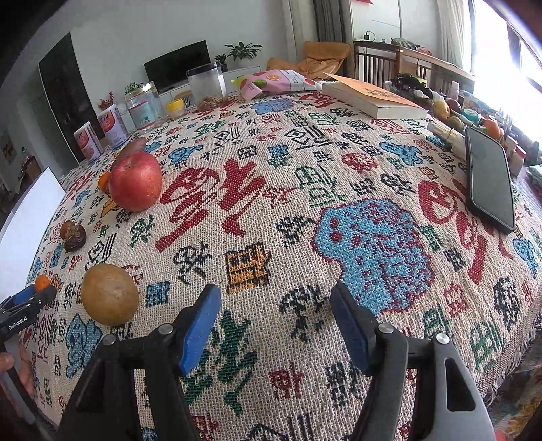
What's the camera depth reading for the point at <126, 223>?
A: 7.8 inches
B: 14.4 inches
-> A
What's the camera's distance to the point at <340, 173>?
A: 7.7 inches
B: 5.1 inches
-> A
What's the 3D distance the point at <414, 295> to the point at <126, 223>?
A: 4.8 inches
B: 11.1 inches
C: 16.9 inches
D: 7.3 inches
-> B
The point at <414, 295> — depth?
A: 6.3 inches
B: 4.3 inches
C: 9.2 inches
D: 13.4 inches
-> B
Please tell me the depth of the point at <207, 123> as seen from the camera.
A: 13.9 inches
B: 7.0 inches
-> A
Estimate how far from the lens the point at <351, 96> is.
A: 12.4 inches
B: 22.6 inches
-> A
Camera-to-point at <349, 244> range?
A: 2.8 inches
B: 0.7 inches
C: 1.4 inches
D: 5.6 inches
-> D
